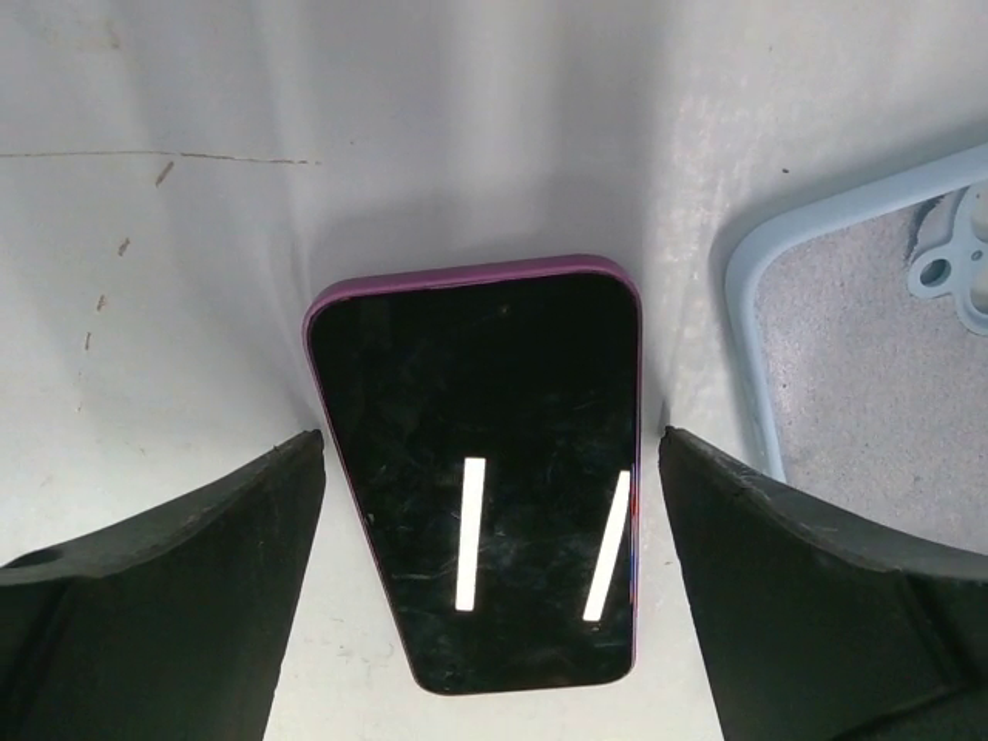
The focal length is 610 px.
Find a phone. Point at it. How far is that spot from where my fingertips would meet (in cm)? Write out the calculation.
Where the fingertips would meet: at (488, 443), depth ≈ 14.9 cm
Phone: at (479, 386), depth ≈ 13.9 cm
Ahead = object depth − fingertip depth = 13.9 − 14.9 = -1.0 cm
Right of the fingertips ≈ -0.2 cm
Down from the fingertips ≈ -1.4 cm
Distance = √(ahead² + right² + down²) = √((-1.0)² + (-0.2)² + (-1.4)²) = 1.7 cm
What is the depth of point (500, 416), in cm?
14.4
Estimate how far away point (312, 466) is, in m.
0.14
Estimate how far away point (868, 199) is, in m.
0.12
